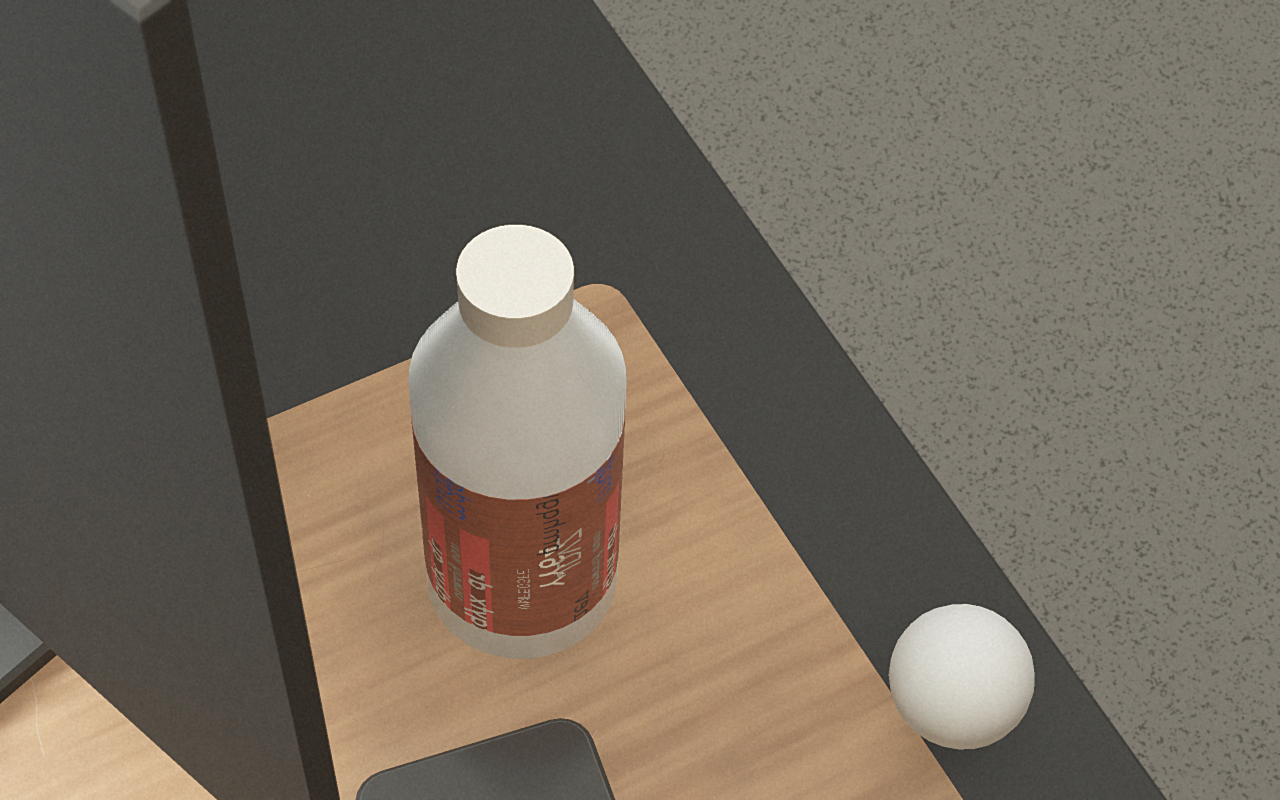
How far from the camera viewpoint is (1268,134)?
192.7 centimetres

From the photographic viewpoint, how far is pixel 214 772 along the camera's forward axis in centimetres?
55.4

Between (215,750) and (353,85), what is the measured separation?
1.121 ft

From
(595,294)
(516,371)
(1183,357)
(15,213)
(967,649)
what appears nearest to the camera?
(15,213)

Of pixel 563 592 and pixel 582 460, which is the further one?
pixel 563 592

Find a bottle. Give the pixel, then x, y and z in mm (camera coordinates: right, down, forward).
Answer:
(519, 450), at (-32, 13, 593)

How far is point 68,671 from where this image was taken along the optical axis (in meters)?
0.678

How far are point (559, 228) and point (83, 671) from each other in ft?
0.867

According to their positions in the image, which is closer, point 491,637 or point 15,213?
point 15,213

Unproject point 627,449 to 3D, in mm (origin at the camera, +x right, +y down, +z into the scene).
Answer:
(-4, 16, 730)

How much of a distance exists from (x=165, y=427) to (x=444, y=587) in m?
0.274

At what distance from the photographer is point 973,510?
1.705m

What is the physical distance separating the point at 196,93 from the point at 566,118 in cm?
49.9

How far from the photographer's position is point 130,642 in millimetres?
527

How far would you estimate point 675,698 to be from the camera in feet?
2.231

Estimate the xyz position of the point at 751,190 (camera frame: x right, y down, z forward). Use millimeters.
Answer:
(93, -176, 1874)

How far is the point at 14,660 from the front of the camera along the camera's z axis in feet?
2.195

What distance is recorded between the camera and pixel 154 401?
1.301 feet
